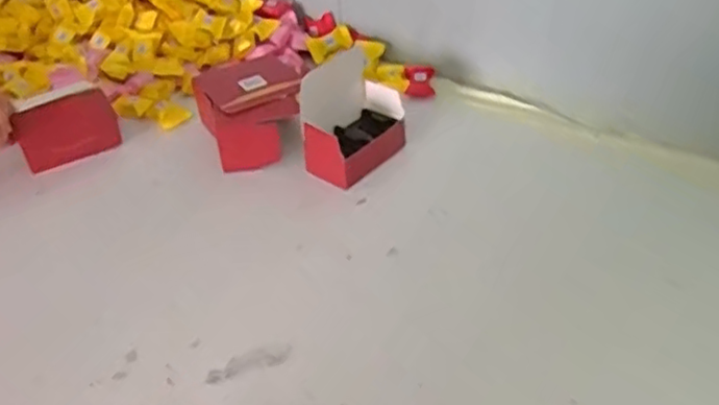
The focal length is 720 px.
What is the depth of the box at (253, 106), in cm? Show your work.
Edges: (245, 60), (245, 170)
True size ≈ 11.6 cm
Apparent size = 170 − 60 = 110 px
Depth = focal length × true size / apparent size = 720 × 11.6 / 110 = 75.9 cm
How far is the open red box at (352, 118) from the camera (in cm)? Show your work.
Edges: (352, 48), (352, 186)
True size ≈ 13.5 cm
Apparent size = 186 − 48 = 138 px
Depth = focal length × true size / apparent size = 720 × 13.5 / 138 = 70.4 cm
